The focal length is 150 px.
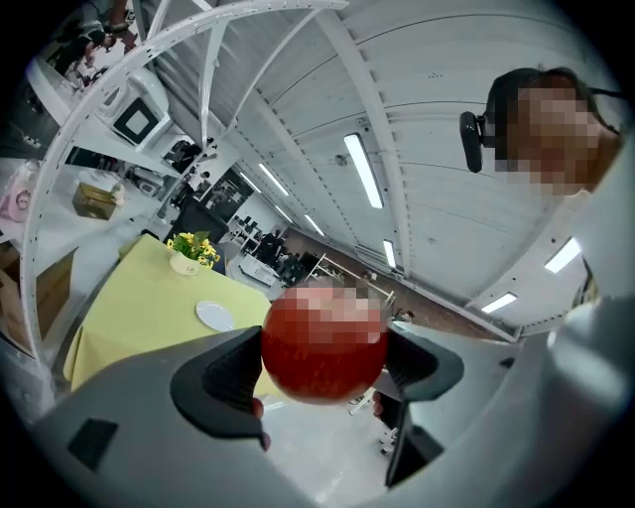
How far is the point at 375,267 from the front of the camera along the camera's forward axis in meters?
4.945

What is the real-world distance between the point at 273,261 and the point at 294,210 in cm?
193.9

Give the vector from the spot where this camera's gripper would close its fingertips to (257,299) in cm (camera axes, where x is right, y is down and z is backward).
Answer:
(-39.8, 23.7, -77.2)

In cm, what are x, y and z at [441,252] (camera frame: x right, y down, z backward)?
(249.5, -1.1, -259.4)

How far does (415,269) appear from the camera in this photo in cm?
394.2

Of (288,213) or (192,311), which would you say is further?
(288,213)

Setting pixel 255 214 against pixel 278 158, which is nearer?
pixel 278 158

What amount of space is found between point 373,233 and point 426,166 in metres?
2.542

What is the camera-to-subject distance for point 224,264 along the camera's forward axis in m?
1.041

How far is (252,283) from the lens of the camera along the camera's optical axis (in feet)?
11.042

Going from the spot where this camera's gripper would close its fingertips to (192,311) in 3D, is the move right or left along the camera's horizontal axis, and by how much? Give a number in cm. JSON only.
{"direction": "left", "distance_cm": 42.1}

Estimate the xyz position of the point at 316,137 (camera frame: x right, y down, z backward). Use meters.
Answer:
(-0.060, -2.008, -2.225)

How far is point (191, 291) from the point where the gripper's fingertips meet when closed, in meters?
0.613

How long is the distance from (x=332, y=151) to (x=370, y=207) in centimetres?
140.0

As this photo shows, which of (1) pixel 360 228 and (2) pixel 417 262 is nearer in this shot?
(2) pixel 417 262

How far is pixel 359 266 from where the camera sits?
16.879 feet

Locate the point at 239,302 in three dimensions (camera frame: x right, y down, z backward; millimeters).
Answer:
(-400, 247, -681)

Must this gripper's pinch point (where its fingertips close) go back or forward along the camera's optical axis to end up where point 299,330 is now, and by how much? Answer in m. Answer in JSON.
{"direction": "back", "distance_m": 0.053}

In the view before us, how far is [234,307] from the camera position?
0.610 metres

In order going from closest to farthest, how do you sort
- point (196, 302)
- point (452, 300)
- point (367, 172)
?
point (196, 302) → point (367, 172) → point (452, 300)

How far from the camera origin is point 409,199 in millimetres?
2158

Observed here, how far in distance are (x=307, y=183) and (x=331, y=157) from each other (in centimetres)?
149.4

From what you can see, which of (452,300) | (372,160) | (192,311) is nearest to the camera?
(192,311)

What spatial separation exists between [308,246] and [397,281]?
330.6 cm

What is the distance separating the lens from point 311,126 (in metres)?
2.058

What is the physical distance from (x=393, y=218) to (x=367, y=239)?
1.694 metres

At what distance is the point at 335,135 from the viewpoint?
1.962m
